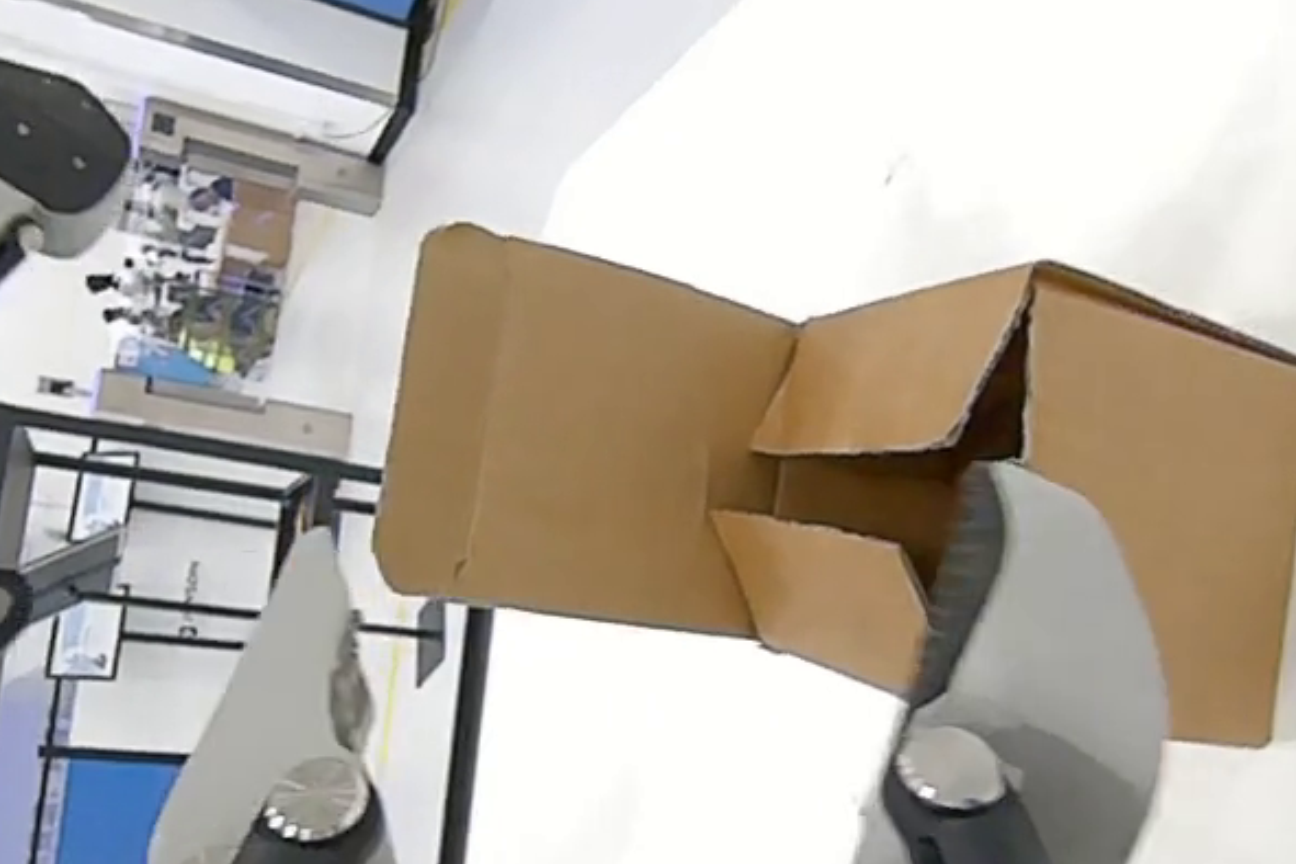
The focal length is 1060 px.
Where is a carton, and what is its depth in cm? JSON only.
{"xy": [615, 444], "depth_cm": 24.7}
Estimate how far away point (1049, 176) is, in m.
0.301
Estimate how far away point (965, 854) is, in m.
0.079
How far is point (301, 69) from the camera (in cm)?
427.6
